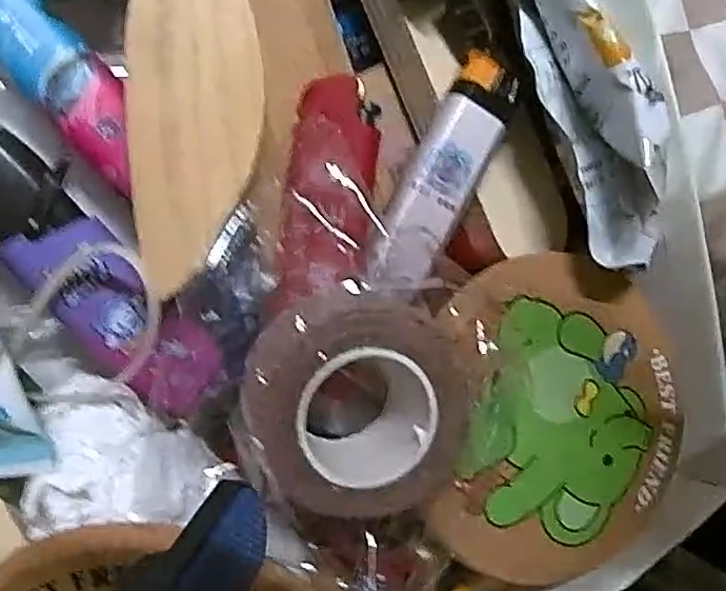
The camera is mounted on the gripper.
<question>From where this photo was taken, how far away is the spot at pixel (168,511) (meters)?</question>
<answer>0.130 m</answer>
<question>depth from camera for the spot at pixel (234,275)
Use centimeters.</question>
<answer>14.5 cm</answer>
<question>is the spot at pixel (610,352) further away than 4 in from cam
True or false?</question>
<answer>True</answer>
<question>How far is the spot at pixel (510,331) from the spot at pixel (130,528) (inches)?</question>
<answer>4.3 in</answer>
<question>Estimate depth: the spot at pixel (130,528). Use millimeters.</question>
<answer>121 mm</answer>
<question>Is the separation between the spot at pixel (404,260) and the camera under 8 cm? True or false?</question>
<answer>False</answer>
